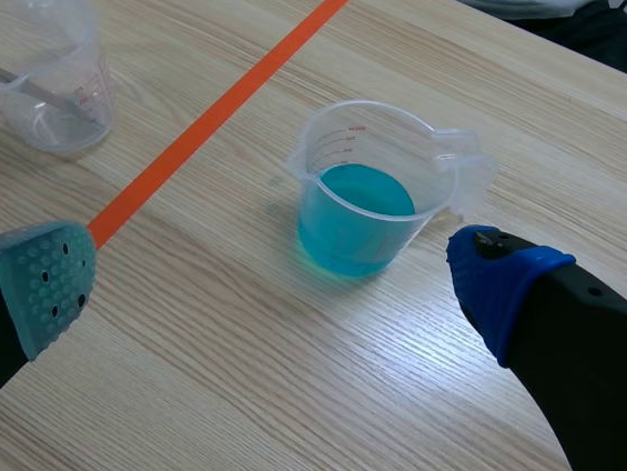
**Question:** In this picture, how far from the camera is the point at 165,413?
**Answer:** 10.0 inches

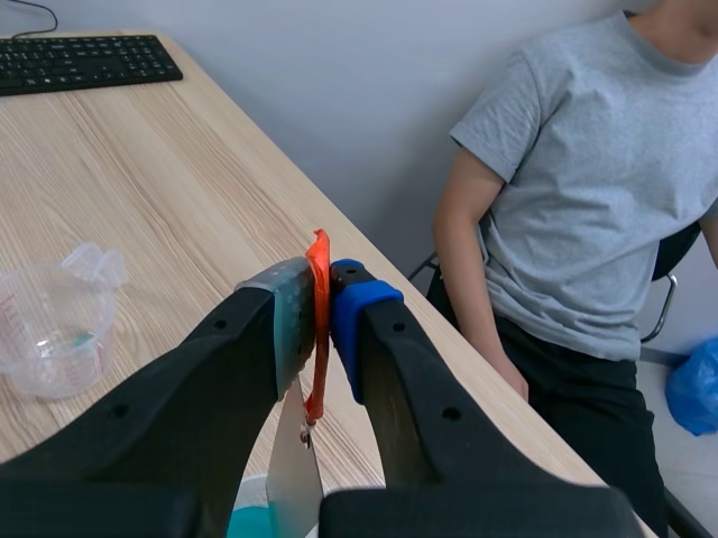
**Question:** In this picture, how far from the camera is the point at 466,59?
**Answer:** 32.3 inches

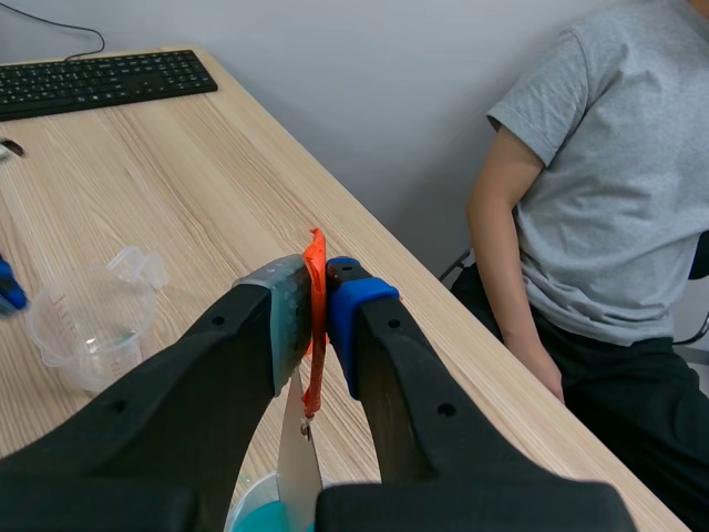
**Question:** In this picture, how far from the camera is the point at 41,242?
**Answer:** 18.9 inches

